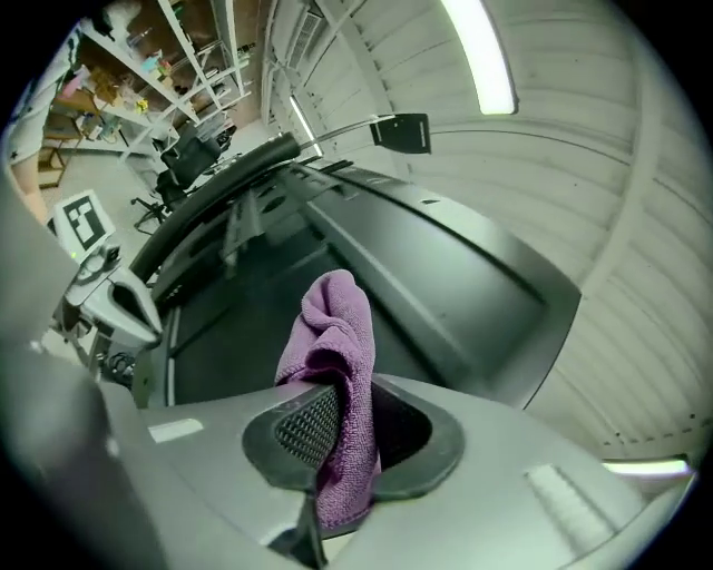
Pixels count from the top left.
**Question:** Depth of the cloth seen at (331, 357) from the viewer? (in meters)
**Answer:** 0.091 meters

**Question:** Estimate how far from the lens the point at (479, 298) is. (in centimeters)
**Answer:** 14.2 centimeters

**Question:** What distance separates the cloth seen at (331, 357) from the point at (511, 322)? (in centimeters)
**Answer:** 16.0 centimeters

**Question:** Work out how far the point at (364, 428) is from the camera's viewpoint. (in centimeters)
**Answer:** 8.6 centimeters

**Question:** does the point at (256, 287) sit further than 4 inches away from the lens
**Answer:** yep

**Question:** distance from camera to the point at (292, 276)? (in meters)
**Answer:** 0.213 meters

